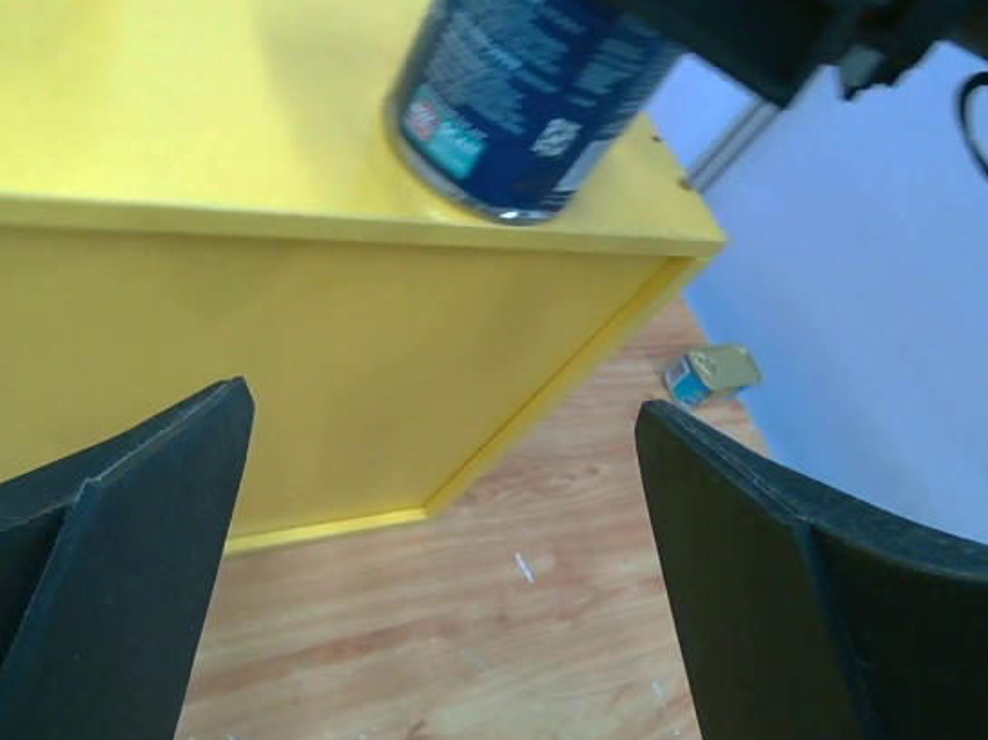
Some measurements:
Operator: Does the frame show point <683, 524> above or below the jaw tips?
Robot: below
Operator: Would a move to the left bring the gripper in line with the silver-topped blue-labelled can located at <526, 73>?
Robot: no
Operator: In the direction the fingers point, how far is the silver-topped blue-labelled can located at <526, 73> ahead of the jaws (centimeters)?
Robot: 11.5
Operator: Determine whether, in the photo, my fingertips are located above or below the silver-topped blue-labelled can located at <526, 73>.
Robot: below
